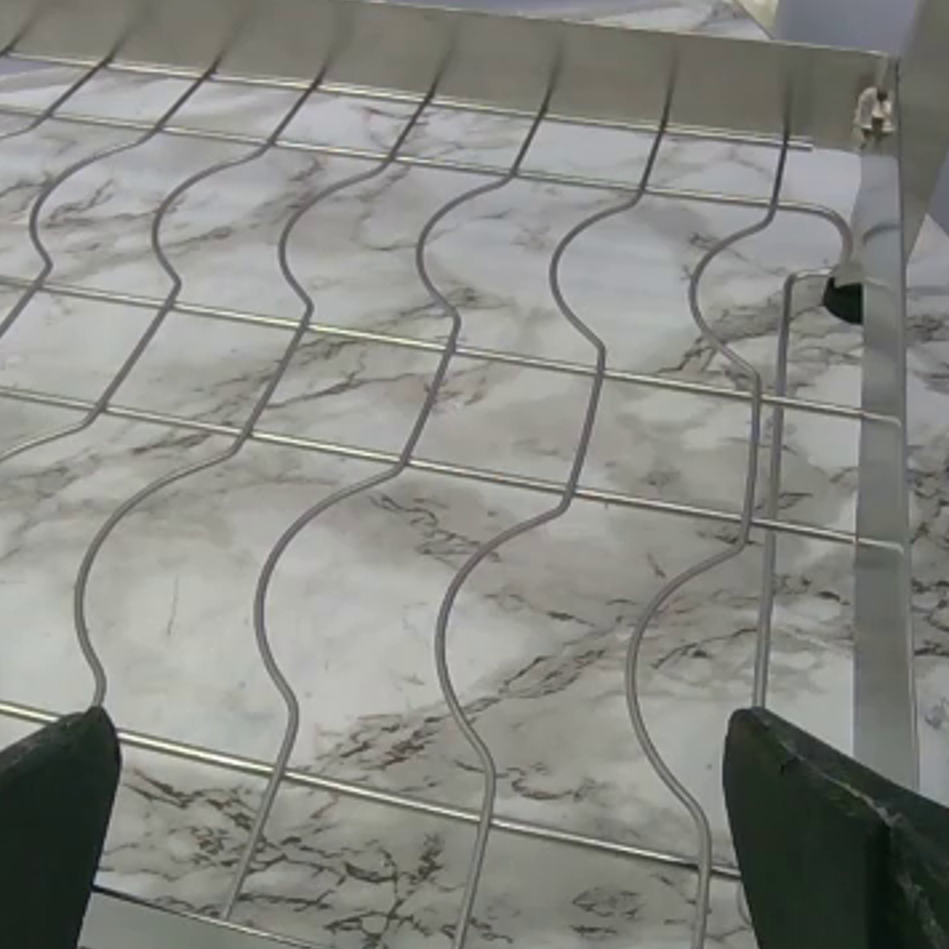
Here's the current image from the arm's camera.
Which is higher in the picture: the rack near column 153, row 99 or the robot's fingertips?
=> The rack near column 153, row 99.
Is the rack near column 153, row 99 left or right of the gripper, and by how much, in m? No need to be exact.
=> Left by 0.12 meters.
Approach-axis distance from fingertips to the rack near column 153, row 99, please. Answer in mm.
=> Approximately 363 millimeters.
